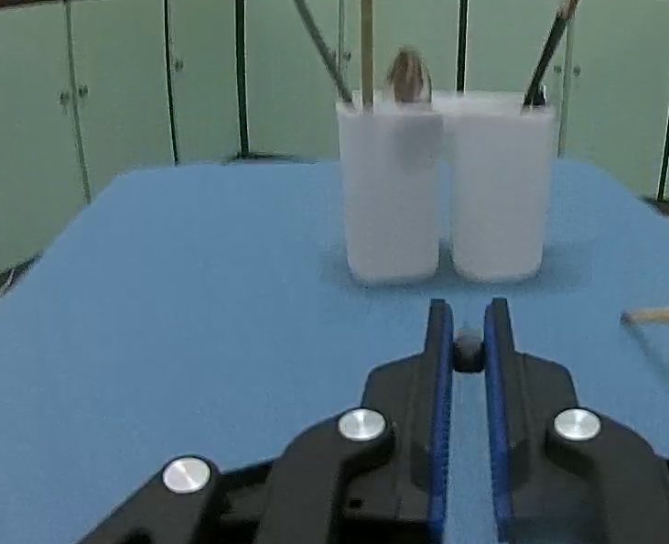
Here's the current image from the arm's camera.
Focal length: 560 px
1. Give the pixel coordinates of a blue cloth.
column 189, row 404
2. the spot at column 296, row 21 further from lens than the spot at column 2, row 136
yes
